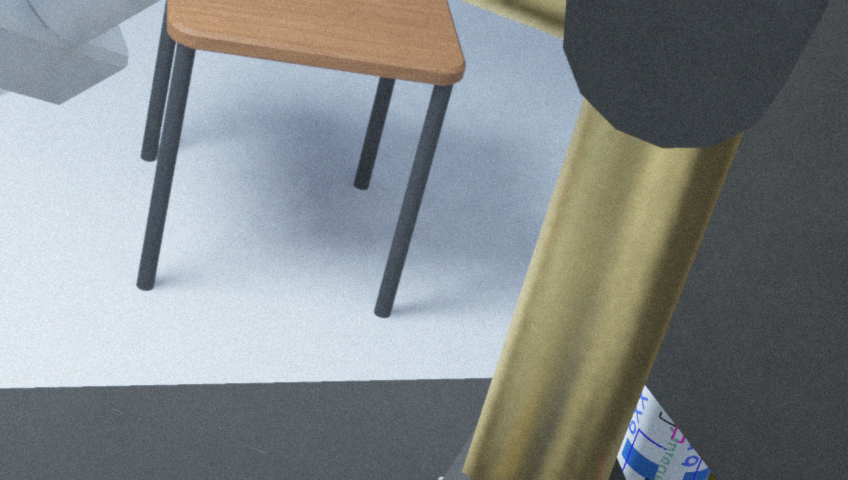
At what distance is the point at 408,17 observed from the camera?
2572mm

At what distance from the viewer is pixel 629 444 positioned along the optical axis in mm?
1063

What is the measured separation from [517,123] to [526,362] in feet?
8.526

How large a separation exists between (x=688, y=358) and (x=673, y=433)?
0.109 metres

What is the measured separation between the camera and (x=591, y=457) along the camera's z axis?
0.802m

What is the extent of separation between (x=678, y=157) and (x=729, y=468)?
0.867 ft

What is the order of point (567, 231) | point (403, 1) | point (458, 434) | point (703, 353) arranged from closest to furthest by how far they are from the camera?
point (567, 231) < point (703, 353) < point (458, 434) < point (403, 1)

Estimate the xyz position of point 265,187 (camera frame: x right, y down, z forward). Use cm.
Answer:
(-27.7, -9.2, 294.9)

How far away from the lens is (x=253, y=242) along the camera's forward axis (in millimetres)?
2800

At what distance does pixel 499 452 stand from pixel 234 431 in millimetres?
325

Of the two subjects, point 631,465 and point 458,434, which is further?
point 458,434

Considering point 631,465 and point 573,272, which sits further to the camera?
point 631,465

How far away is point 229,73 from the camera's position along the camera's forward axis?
3.260 meters

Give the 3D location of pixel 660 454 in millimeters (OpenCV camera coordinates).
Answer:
(146, 133, 1046)

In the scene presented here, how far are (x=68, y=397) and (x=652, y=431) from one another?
37.2 centimetres

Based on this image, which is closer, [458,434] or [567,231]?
[567,231]

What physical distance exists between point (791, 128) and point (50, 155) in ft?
7.172

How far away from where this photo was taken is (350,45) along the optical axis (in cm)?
244.9

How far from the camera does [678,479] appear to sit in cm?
105.3

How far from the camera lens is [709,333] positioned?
3.023ft

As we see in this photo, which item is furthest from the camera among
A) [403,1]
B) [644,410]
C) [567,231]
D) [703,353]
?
[403,1]

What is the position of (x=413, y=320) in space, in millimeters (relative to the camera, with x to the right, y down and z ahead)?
(-17, 130, 2721)

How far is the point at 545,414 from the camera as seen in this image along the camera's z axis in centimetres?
78.7
